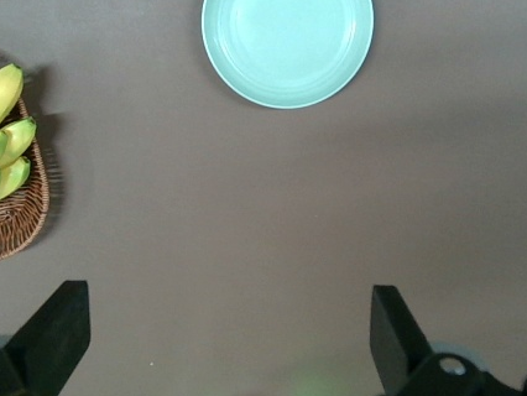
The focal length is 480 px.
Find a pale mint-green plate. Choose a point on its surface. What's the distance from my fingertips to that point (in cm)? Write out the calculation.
Where the fingertips would meet: at (231, 312), depth ≈ 16.4 cm
Pale mint-green plate: at (288, 5), depth ≈ 56.9 cm
Ahead = object depth - fingertip depth = 56.9 - 16.4 = 40.5 cm
Right of the fingertips ≈ 4.3 cm
Down from the fingertips ≈ -21.2 cm
Total distance = √(ahead² + right² + down²) = √(40.5² + 4.3² + (-21.2)²) = 45.9 cm
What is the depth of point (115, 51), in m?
0.585
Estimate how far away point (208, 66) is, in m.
0.589
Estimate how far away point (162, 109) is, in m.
0.601
